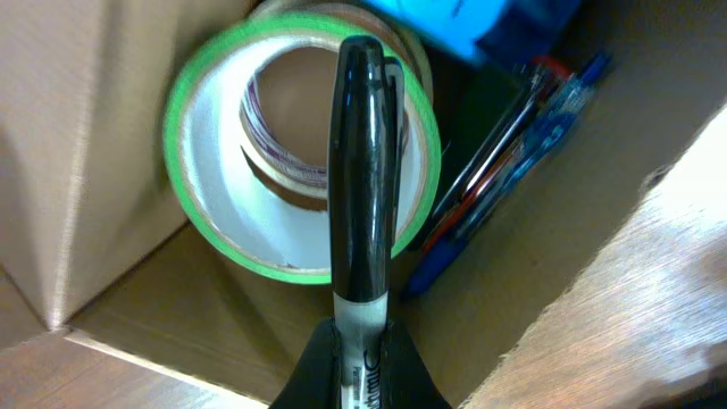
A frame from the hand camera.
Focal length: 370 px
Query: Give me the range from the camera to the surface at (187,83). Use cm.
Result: 11.3 centimeters.
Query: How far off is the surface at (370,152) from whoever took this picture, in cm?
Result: 6.4 centimeters.
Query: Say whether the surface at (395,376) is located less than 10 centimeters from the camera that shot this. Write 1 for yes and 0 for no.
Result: 1
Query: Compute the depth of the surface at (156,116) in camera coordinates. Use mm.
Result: 119 millimeters.
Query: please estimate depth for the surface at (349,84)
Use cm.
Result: 6.1 centimeters.
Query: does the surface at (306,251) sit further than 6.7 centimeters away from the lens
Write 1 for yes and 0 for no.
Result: 1
